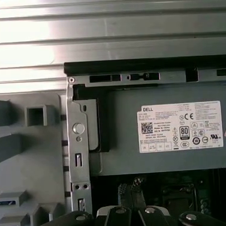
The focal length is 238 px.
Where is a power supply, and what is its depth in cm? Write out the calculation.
Position in the image: (164, 135)
Endpoints: (156, 85), (161, 171)
Span in pixels = sqrt((161 - 156)^2 + (171 - 85)^2) = 86 px
Actual span: about 7.7 cm
Depth = focal length * actual span / span in pixels = 238 * 7.7 / 86 = 21.3 cm
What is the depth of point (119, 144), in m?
0.21
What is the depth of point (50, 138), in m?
0.36
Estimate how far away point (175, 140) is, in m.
0.21
